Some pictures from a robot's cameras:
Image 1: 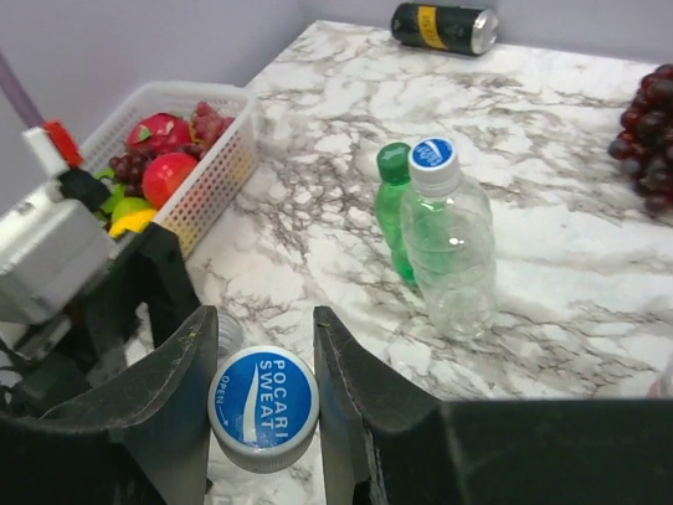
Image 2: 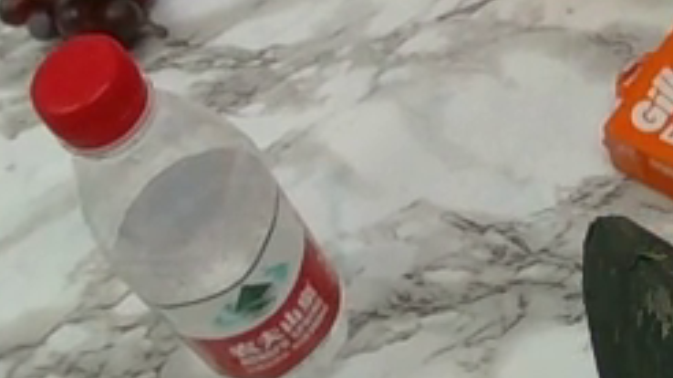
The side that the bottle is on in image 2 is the left.
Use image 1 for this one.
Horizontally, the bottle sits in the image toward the right.
